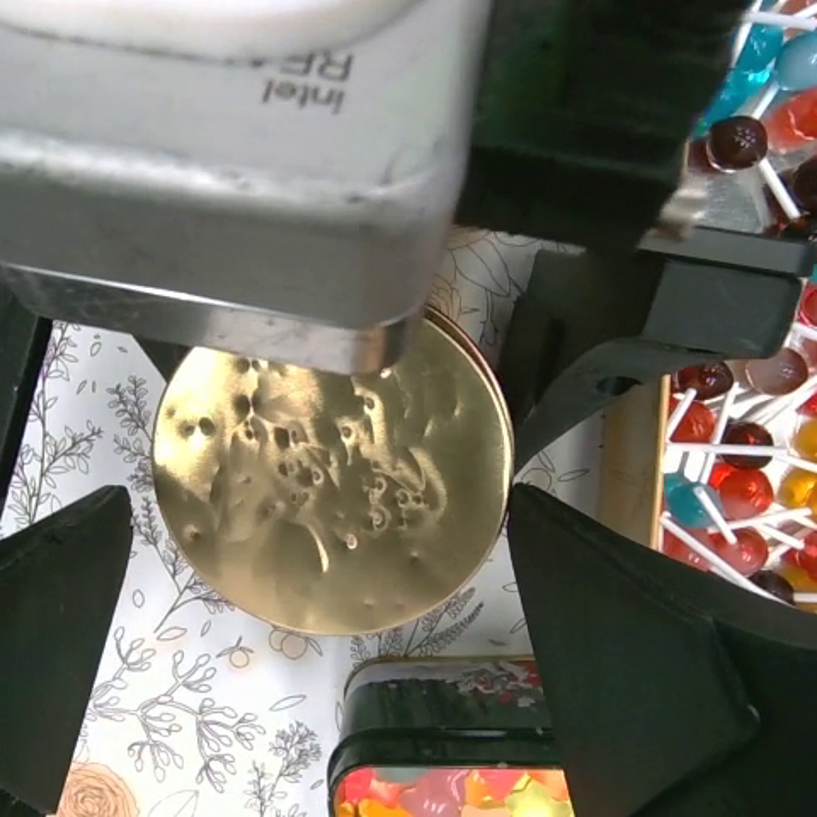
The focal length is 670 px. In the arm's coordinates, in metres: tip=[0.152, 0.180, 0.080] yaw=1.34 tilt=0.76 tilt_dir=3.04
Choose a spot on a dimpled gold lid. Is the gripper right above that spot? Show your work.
Dimpled gold lid: at (332, 501)
Going straight down, the gripper lands at: (319, 499)
Error right in the image ≈ 0.003 m
Error up in the image ≈ 0.000 m
Image right, in the arm's axes = (cos(yaw), sin(yaw)) = (cos(1.34), sin(1.34)) = (0.229, 0.973)
Image up, in the arm's axes = (-sin(yaw), cos(yaw)) = (-0.973, 0.229)
Move = error right × image right + error up × image up = 0.003 × (0.229, 0.973) + 0.000 × (-0.973, 0.229) = (0.001, 0.003) m
Goal = tip + move = (0.152, 0.180) + (0.001, 0.003) = (0.153, 0.183) m
Length of the move = √(0.001² + 0.003²) = 0.003 m
Lined up (within 0.02 m)? 0.003 < 0.02, so yes
